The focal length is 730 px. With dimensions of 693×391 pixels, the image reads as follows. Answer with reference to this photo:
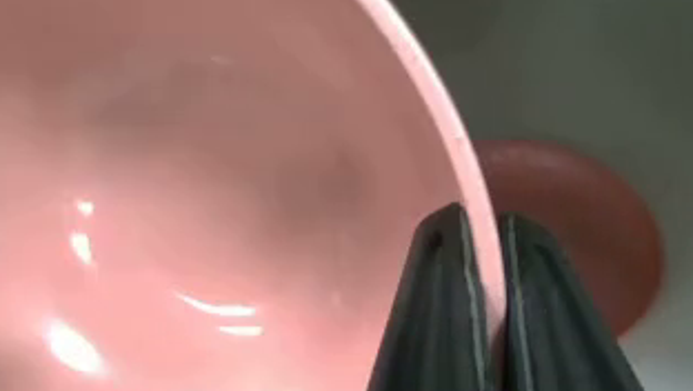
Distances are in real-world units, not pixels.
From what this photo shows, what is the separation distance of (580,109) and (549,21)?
115 mm

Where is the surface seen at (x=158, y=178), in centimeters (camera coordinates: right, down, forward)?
(-4.5, -0.4, 18.7)

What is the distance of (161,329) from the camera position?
193 millimetres

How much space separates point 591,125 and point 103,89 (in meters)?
0.36

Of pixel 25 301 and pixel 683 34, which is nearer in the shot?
pixel 25 301

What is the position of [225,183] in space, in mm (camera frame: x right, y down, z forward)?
(-28, -3, 181)

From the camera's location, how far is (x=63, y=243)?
19.2 cm

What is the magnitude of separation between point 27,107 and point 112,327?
0.190 ft

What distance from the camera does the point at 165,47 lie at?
0.562ft

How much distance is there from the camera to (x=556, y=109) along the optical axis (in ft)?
1.60

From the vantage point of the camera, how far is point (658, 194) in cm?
41.3

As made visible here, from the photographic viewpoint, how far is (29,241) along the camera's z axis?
0.625 ft

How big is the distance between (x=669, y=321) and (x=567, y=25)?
292 mm

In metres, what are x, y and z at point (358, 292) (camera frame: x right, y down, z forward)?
(0.004, 0.023, 0.168)

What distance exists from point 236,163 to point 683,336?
257mm

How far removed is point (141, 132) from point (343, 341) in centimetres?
7.1

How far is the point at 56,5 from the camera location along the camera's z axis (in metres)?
0.17

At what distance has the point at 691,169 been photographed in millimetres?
424

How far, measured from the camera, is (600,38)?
1.772 ft

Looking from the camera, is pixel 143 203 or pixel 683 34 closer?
pixel 143 203
